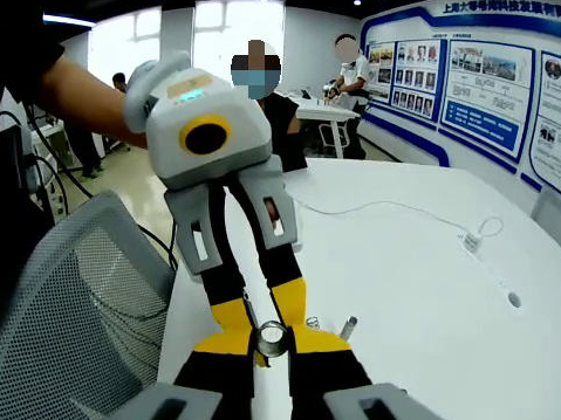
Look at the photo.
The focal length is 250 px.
Measure the point at (378, 138) to the point at (369, 53), straight line. (Unit: meters) Leave out the unit.
Answer: 1.64
camera distance: the point at (376, 45) less than the point at (197, 170)? Reply YES or NO.
Answer: NO
Guess how far the point at (170, 370) is from the lens. (Unit: meters) Leave out the unit.
Answer: 0.21
Measured from the camera, is the point at (347, 149) farther than the point at (378, 138)? Reply YES or NO.
Answer: NO
